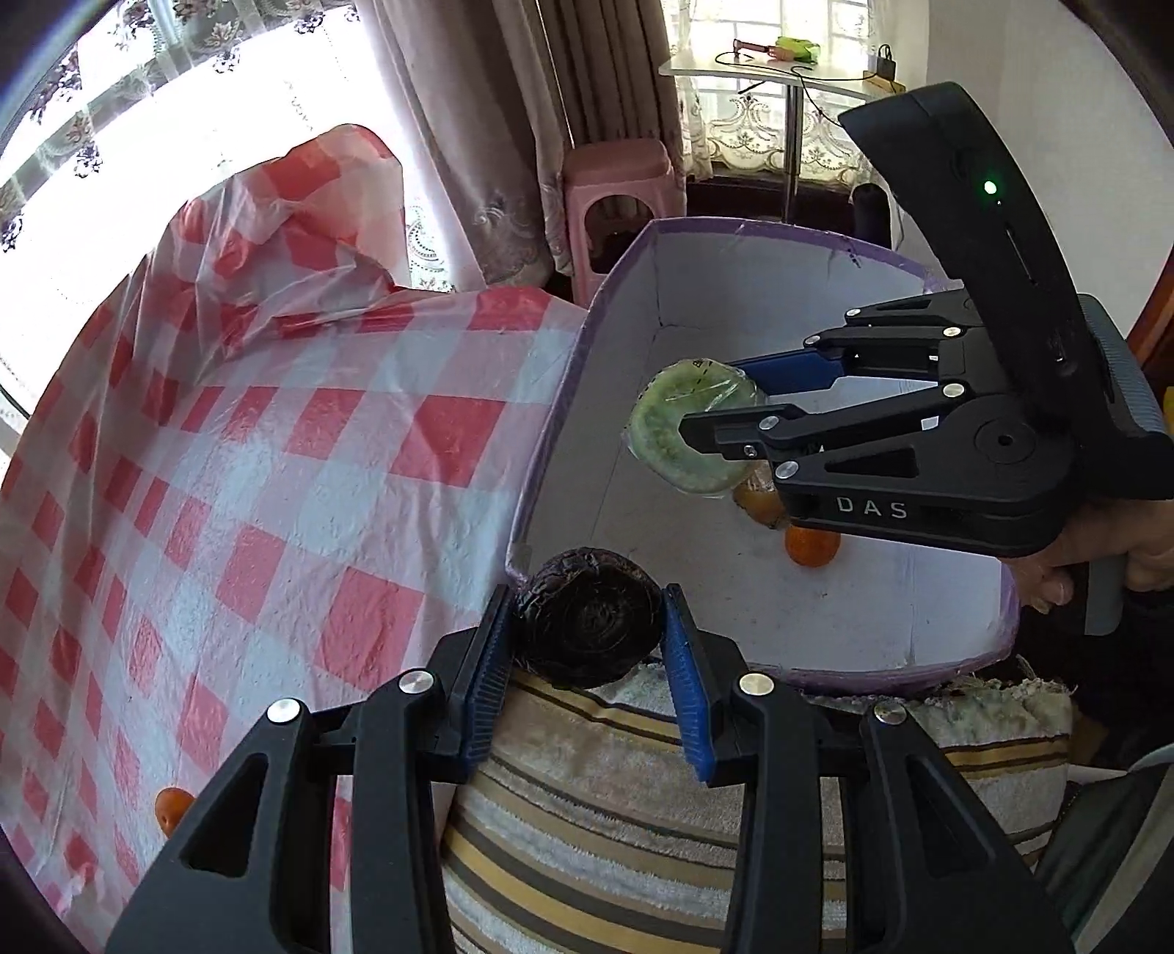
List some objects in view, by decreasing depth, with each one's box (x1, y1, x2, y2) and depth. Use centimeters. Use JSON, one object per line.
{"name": "pink plastic stool", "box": [563, 139, 685, 307], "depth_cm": 89.7}
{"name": "white storage box", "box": [508, 218, 1018, 693], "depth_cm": 24.9}

